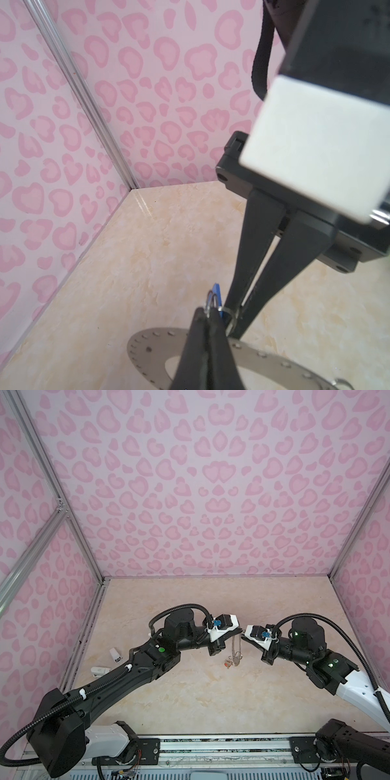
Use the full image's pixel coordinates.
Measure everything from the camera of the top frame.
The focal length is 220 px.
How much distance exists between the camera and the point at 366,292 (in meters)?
0.334

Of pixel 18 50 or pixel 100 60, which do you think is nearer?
pixel 18 50

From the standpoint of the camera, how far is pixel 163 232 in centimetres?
59.2

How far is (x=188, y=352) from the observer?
69 millimetres

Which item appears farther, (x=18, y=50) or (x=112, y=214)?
(x=112, y=214)

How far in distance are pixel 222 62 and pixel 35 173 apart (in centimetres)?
53.6

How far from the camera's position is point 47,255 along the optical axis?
22.33 inches

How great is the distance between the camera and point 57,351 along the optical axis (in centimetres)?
42.7

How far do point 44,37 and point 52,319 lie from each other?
65.8cm

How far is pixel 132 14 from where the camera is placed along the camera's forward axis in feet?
1.793

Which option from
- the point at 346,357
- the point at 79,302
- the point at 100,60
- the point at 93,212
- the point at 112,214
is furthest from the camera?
the point at 112,214

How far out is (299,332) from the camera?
12.75 inches

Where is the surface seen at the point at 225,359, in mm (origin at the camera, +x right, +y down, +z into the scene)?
(9, 46, 65)

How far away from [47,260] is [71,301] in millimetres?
127

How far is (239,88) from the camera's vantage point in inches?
22.96

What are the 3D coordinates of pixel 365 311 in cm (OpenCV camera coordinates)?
(25.7, 16.4, 31.6)

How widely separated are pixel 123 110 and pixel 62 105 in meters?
0.162
